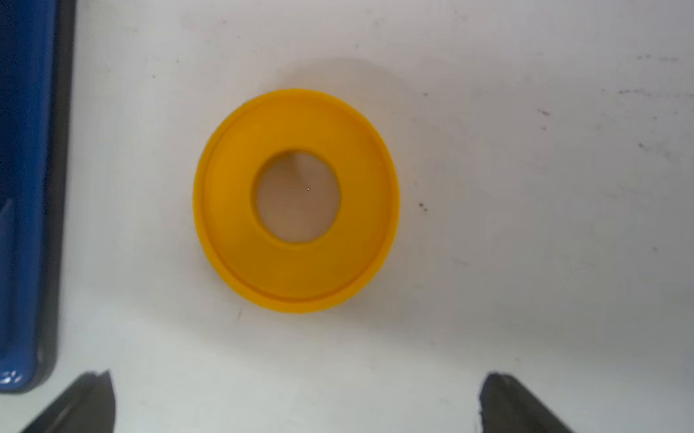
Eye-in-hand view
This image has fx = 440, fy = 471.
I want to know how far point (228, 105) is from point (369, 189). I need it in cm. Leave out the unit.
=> 5.2
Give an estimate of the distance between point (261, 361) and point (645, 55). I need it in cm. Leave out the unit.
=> 14.8
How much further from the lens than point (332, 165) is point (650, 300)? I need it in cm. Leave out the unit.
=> 2.9
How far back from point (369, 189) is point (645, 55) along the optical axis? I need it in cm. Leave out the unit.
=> 2.5
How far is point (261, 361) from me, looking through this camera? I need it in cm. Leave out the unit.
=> 13.8
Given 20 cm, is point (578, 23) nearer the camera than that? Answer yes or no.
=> yes
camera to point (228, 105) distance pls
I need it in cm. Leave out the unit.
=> 13.3
